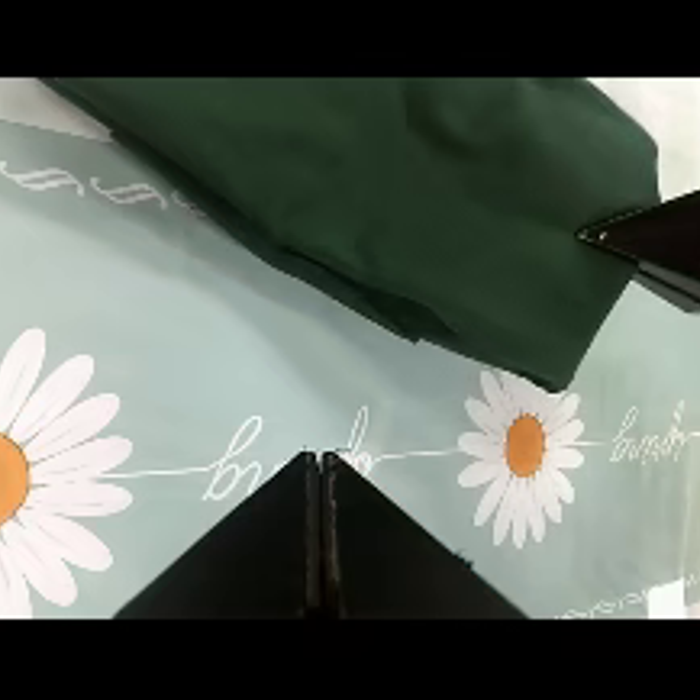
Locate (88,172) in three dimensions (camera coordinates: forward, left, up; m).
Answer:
(0.304, 0.103, 0.070)

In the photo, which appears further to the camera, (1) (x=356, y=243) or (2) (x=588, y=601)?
(2) (x=588, y=601)

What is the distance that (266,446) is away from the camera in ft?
1.168

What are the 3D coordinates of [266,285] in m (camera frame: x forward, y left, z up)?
(0.357, 0.039, 0.030)

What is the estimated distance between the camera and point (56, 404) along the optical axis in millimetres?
296

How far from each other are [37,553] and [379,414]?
17.8 cm

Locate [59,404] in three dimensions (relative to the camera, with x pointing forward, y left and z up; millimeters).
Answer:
(296, 112, -21)

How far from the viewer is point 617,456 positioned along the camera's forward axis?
0.535 metres

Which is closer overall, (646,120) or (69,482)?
(69,482)

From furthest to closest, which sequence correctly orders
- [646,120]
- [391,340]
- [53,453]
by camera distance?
[646,120]
[391,340]
[53,453]

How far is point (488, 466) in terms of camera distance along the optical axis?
45.2 cm

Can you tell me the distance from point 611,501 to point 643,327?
0.413 feet

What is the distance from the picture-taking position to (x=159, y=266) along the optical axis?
0.323m

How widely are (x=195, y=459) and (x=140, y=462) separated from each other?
0.025 m

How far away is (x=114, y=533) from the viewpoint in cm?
31.0

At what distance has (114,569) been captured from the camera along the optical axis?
1.015 feet

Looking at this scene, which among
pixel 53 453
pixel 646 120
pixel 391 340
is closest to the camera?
pixel 53 453

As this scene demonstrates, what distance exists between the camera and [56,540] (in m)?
0.295

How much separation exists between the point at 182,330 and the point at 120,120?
0.289ft

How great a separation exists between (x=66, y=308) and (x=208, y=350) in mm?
64

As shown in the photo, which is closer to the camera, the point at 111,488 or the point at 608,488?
the point at 111,488

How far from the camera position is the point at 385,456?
402 millimetres

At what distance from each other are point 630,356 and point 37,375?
0.404 meters
